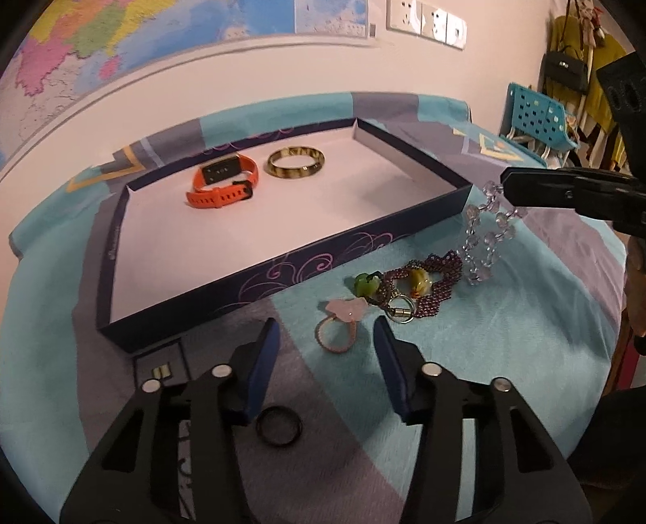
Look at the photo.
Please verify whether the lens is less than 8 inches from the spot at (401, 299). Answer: yep
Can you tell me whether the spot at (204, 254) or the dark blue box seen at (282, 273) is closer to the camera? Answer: dark blue box seen at (282, 273)
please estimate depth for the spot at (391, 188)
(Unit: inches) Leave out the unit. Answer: 8.9
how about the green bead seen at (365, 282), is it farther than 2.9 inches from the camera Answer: yep
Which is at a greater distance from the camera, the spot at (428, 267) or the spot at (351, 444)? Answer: spot at (428, 267)
